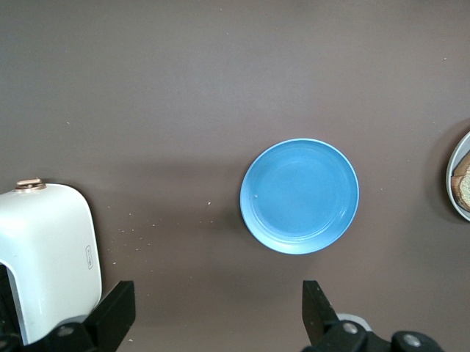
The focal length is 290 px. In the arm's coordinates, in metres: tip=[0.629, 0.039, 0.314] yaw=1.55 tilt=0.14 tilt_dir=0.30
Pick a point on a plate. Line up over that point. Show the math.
Plate: pixel (299, 193)
Going straight down, the gripper lands at: (222, 174)
Error right in the image: about 0.130 m
Error up in the image: about -0.037 m
Image right, in the arm's axes = (cos(yaw), sin(yaw)) = (cos(1.55), sin(1.55)) = (0.021, 1.000)
Image up, in the arm's axes = (-sin(yaw), cos(yaw)) = (-1.000, 0.021)
Move = error right * image right + error up * image up = 0.130 * (0.021, 1.000) + (-0.037) * (-1.000, 0.021) = (0.040, 0.129) m
New position = tip + move = (0.629, 0.039) + (0.040, 0.129) = (0.669, 0.168) m
Length of the move = sqrt(0.040^2 + 0.129^2) = 0.135 m
Lined up already (within 0.02 m)? 0.135 >= 0.02, so no
